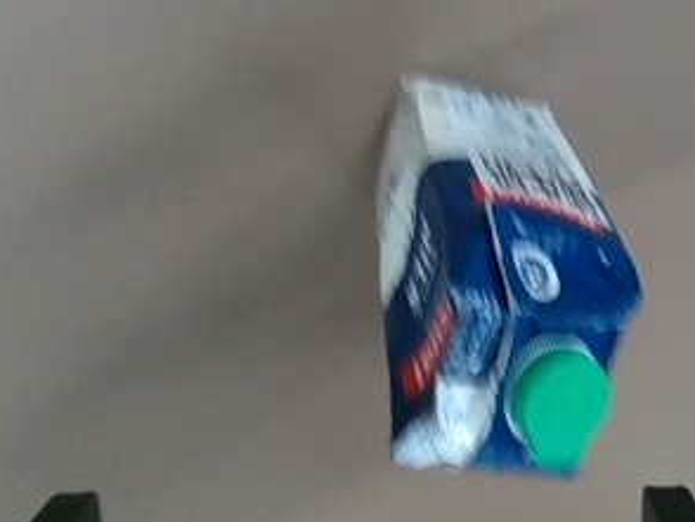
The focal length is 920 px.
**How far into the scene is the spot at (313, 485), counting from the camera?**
about 0.548 m

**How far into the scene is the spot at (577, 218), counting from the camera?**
about 0.310 m

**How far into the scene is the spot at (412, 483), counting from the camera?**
about 0.549 m

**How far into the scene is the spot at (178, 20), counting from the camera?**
about 0.426 m

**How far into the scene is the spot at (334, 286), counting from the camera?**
about 0.490 m

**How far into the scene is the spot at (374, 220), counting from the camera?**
about 0.473 m

